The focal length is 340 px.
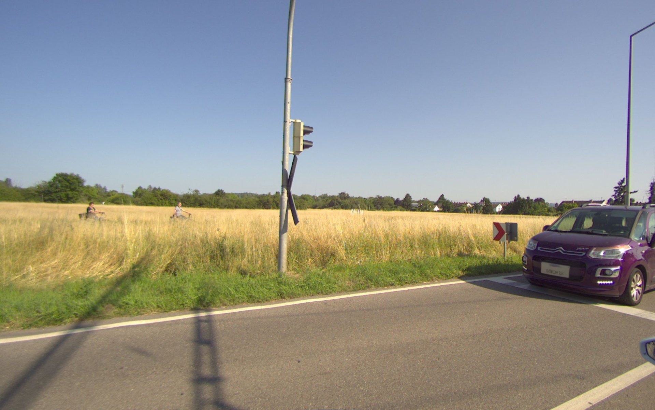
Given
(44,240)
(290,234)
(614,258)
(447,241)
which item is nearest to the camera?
(614,258)

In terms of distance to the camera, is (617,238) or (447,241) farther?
(447,241)

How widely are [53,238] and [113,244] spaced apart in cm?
117

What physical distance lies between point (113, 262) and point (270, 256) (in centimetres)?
295

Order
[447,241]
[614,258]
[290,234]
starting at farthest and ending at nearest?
[447,241], [290,234], [614,258]

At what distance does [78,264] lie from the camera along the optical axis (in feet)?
19.6

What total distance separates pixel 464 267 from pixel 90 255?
25.6 feet

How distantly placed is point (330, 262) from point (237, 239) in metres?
2.14

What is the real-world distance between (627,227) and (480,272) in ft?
9.68

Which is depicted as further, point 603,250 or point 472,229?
point 472,229

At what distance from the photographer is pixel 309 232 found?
9315 millimetres

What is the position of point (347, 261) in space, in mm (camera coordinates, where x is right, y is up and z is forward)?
(405, -1189, 7646)

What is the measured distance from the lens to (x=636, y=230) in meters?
7.04

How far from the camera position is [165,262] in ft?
22.2

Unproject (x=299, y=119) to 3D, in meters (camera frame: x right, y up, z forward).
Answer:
(-0.58, 1.60, 6.38)

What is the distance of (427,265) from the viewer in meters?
7.54

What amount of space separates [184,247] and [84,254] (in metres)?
1.75

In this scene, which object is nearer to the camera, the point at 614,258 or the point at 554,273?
the point at 614,258

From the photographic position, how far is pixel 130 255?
20.3 ft

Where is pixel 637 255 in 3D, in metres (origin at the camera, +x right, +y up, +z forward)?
(5.33, -0.80, 5.83)

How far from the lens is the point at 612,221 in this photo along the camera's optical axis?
7558mm

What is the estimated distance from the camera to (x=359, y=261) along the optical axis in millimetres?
7626

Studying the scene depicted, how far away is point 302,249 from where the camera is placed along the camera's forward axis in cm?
779
